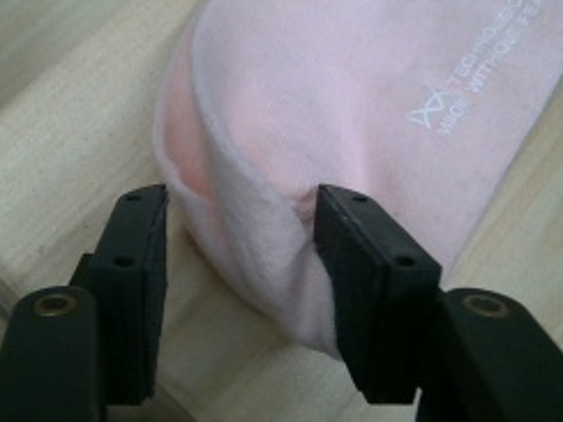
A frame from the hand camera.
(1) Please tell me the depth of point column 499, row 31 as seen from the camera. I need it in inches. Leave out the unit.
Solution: 4.4
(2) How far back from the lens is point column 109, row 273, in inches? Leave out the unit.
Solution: 2.8
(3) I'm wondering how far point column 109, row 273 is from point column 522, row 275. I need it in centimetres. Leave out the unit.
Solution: 10.7
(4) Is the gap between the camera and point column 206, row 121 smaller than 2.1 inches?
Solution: no
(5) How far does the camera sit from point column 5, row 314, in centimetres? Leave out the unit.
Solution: 10.1
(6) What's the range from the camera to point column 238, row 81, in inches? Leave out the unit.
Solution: 4.1
